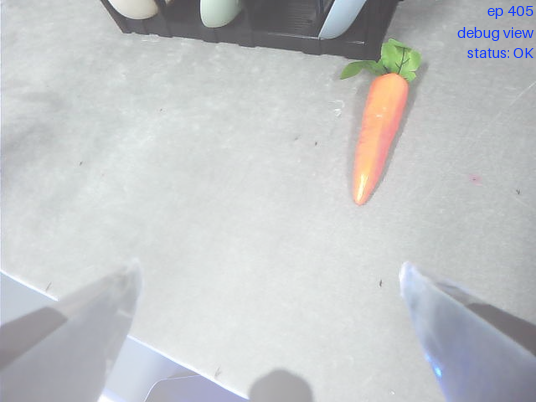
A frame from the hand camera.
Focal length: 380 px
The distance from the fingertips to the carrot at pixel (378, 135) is 26.9 centimeters.
